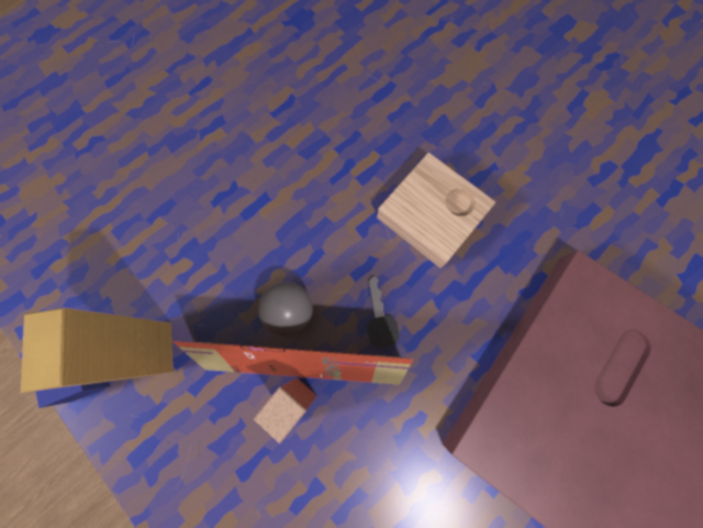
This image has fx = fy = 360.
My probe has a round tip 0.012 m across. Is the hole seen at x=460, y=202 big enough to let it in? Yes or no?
Yes.
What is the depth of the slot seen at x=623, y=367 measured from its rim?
0.004 m.
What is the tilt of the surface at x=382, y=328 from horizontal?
0°.
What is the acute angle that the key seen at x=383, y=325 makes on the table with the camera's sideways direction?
81°.
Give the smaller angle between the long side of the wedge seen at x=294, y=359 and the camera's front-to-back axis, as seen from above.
85°.
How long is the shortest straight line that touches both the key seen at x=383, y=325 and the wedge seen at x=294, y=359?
0.006 m.
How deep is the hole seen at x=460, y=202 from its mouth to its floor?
0.007 m.
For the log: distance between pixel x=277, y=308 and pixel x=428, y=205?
0.141 m.
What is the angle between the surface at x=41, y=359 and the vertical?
90°.
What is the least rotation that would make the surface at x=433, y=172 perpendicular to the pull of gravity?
0°.
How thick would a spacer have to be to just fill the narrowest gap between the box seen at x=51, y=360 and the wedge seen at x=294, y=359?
0.024 m.
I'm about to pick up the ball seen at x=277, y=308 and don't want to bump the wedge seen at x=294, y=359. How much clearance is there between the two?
0.009 m.
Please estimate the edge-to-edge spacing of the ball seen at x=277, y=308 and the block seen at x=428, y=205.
0.087 m.
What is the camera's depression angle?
77°.
